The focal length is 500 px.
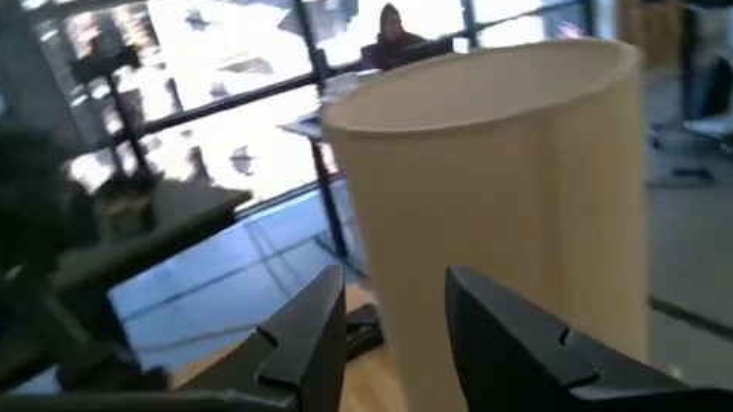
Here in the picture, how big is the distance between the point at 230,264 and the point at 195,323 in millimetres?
605

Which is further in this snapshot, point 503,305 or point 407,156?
point 407,156

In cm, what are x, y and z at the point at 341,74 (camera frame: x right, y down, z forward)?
(-19.7, -103.0, 386.4)

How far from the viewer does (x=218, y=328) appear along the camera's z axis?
244.5 centimetres

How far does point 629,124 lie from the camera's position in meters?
0.213

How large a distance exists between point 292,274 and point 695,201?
219.9cm

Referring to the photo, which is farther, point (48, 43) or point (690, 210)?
point (690, 210)

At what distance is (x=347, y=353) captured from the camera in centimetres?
71.6

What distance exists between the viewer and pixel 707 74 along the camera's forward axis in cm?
306.1

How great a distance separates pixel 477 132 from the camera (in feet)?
0.619

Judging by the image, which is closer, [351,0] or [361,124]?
[361,124]

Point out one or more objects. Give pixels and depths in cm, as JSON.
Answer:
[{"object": "tall white cylinder", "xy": [500, 228], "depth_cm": 20.5}]

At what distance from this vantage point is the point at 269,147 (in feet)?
12.269

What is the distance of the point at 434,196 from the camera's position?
20.9cm

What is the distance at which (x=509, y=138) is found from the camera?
188mm

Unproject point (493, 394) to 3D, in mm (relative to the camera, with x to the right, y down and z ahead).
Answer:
(20, 30, 79)

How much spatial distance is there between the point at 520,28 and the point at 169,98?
9.900ft

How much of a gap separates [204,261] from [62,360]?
8.942ft
